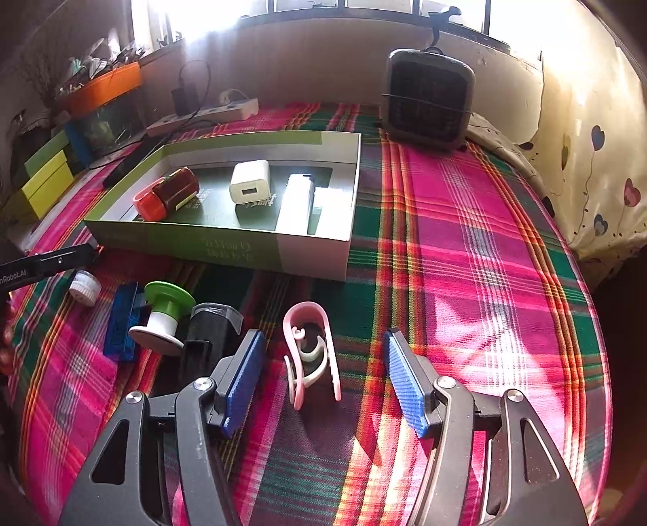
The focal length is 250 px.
- range offset the red-capped bottle near (167, 198) behind the flat green cardboard box near (227, 244) (cm): 2.8
- the point at (438, 296) farther than the point at (157, 308) by (cm): 3.0
- the grey heater near (428, 96) depth (cm): 22.9
- the point at (430, 312) depth value (cm): 13.5
